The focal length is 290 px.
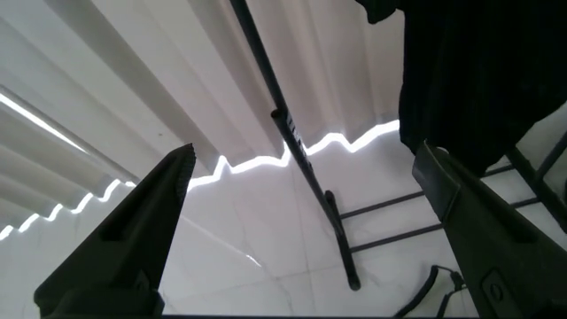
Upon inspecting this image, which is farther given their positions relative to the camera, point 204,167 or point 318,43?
point 204,167

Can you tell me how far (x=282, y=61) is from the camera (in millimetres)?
1009

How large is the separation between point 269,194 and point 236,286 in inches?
15.73

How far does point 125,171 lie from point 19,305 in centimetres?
82.7

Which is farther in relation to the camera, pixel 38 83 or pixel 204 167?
pixel 204 167

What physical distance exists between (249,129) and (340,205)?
50.3 cm

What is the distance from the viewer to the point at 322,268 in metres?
1.08

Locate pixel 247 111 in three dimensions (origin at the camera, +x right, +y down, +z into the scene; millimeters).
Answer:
(-133, -200, 1152)

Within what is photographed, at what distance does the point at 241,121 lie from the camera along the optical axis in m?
1.21

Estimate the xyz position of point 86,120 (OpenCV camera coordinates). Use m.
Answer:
(-0.750, -0.157, 1.090)

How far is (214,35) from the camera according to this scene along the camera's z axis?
0.88 meters

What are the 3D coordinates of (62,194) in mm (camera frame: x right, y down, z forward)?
(-1127, 174, 1456)

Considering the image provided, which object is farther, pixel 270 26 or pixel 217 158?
pixel 217 158

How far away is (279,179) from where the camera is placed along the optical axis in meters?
1.29

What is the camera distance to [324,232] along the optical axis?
1.13 meters

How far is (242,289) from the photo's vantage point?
112.2 centimetres

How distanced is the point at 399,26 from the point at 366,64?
163 mm

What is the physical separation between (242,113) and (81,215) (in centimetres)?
109.5

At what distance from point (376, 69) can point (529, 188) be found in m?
0.67

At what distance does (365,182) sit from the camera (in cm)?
118.5

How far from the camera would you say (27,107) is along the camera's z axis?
39.39 inches
